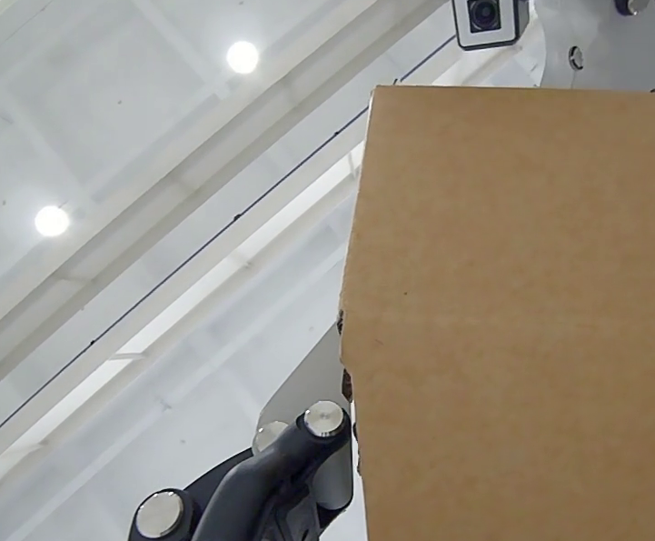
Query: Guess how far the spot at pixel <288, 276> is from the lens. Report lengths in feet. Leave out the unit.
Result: 13.4
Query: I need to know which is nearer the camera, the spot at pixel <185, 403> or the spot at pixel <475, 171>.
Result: spot at pixel <475, 171>
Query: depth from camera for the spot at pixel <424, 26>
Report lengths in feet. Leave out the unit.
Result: 12.6
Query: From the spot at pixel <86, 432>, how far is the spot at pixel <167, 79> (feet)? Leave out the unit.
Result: 10.4
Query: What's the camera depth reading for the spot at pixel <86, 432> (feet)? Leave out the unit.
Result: 13.4
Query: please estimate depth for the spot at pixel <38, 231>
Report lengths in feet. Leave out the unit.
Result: 13.0
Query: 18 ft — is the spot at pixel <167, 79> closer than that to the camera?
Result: Yes
